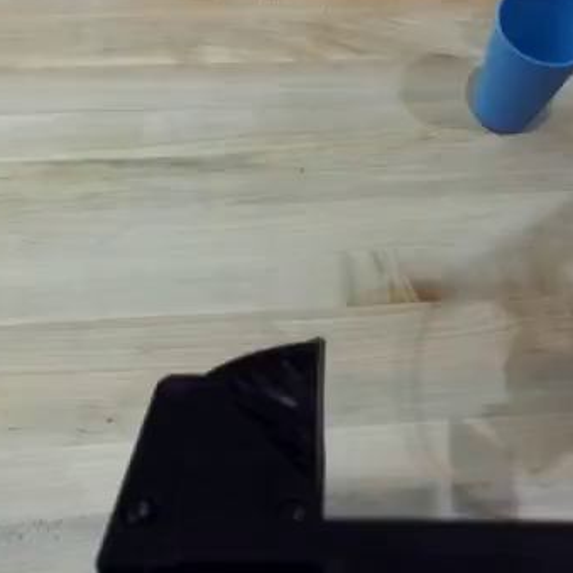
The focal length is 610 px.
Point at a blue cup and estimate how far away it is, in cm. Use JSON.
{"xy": [545, 34], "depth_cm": 49.1}
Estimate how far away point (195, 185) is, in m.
0.504
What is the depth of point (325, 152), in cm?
52.0
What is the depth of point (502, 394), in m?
0.464
